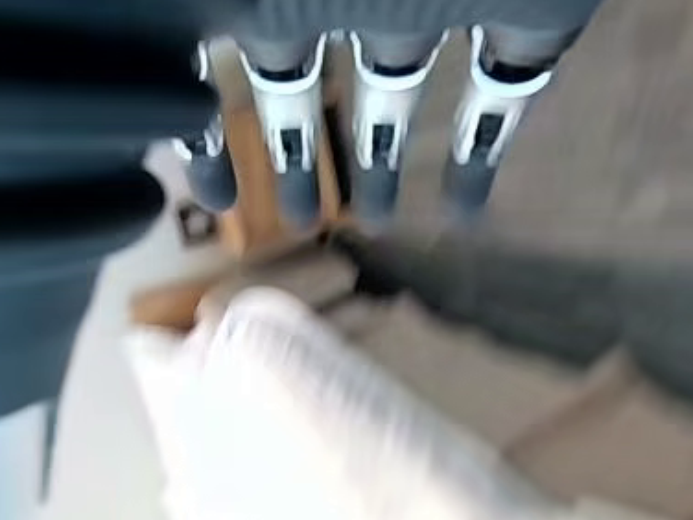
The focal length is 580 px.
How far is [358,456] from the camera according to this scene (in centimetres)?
67.6

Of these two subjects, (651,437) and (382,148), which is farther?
(651,437)

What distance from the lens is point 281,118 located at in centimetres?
15.2

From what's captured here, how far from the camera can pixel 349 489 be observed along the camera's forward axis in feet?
2.056

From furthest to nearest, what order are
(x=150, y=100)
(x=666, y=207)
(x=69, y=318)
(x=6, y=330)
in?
(x=666, y=207) → (x=69, y=318) → (x=6, y=330) → (x=150, y=100)

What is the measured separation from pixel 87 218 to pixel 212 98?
23 mm

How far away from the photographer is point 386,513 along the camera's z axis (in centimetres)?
56.7

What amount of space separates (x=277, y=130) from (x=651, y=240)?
900 millimetres

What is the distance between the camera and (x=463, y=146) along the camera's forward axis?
0.179m

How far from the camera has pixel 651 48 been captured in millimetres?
848

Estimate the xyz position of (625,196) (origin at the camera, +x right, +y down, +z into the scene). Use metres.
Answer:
(0.427, -0.094, 0.942)

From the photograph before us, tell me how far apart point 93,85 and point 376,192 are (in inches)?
5.29

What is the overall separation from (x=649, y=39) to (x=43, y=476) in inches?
36.28

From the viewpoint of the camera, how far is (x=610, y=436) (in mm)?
622

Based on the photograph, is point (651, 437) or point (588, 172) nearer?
point (651, 437)

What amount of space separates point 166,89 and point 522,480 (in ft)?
1.962

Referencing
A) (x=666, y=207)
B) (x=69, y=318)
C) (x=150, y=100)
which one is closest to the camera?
(x=150, y=100)

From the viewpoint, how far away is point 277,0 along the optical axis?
79 mm

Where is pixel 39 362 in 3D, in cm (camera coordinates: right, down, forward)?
(-6.2, 2.1, 11.0)

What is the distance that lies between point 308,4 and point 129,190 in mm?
36

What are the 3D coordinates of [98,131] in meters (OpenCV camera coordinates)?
(-0.027, -0.014, 0.062)

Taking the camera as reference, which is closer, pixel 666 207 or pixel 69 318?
pixel 69 318

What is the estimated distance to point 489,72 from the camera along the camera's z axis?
145 millimetres
